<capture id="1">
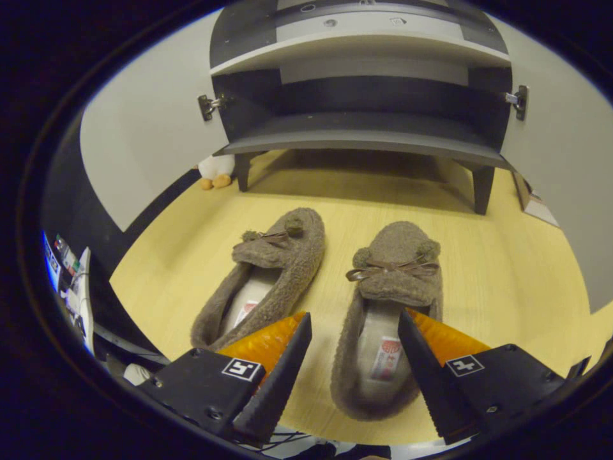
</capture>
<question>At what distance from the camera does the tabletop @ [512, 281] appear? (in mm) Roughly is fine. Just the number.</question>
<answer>157</answer>
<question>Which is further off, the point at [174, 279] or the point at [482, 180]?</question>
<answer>point at [174, 279]</answer>
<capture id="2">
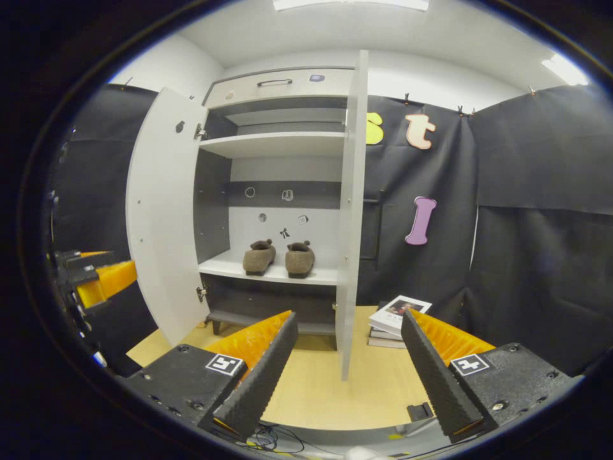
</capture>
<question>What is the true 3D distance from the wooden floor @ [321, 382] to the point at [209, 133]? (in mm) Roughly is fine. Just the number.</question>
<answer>966</answer>
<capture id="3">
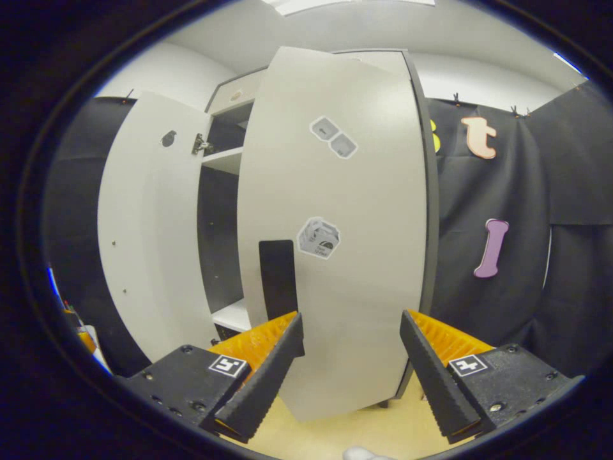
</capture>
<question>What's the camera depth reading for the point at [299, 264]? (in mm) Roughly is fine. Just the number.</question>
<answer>275</answer>
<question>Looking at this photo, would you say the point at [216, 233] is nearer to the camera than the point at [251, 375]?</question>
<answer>no</answer>
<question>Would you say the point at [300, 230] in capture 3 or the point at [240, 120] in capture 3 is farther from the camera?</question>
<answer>point at [240, 120] in capture 3</answer>
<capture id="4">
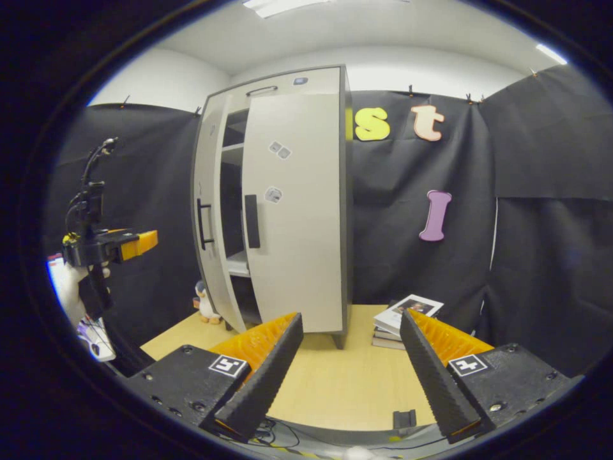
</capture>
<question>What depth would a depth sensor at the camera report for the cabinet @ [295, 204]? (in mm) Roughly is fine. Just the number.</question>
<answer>505</answer>
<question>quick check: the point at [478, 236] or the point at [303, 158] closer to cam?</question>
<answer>point at [303, 158]</answer>
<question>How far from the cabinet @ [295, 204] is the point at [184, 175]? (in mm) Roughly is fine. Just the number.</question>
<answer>899</answer>
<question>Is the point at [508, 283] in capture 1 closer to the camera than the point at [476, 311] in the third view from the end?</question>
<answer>yes</answer>
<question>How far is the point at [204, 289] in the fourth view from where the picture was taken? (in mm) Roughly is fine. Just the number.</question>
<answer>767</answer>
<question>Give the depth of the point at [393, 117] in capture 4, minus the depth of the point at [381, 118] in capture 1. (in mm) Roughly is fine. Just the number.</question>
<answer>568</answer>
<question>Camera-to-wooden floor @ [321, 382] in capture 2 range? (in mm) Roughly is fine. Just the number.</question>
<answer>440</answer>
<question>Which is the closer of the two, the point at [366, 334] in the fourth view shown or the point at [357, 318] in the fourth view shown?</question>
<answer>point at [366, 334] in the fourth view shown</answer>
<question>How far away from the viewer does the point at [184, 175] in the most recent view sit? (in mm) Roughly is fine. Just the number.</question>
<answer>991</answer>
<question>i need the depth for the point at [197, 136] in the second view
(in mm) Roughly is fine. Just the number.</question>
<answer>516</answer>
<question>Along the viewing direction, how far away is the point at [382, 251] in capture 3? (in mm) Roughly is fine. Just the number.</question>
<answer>268</answer>
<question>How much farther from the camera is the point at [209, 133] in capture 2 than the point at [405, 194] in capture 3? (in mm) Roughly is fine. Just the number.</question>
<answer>318</answer>
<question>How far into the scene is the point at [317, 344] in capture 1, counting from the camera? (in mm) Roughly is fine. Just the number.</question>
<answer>179</answer>
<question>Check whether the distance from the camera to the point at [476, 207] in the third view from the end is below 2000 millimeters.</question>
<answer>yes</answer>
